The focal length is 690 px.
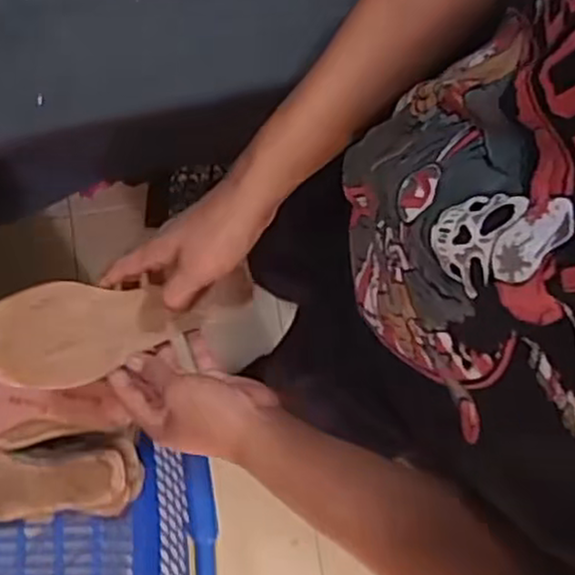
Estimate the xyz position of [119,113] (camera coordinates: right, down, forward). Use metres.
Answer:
(-0.141, -0.147, 0.554)

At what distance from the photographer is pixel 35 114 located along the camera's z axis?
1.779ft

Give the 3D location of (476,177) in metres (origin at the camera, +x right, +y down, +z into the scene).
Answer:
(0.087, -0.056, 0.356)

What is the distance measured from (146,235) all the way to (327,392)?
0.874 metres

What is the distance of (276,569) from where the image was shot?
153.3cm

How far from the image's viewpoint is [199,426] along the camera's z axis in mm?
522

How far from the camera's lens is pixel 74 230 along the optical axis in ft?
4.651

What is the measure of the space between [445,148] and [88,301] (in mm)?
323

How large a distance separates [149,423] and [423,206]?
29.2 centimetres

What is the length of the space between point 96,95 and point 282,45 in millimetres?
162

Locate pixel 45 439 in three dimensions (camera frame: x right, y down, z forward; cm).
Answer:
(-31.4, 19.4, 88.7)

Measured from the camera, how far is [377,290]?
0.446 meters

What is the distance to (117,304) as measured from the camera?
0.577m

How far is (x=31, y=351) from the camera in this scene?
56.5 centimetres

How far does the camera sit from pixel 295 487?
1.632ft

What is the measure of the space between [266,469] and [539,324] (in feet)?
0.824

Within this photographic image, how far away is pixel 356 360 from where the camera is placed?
2.022 ft

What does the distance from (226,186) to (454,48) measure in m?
0.178
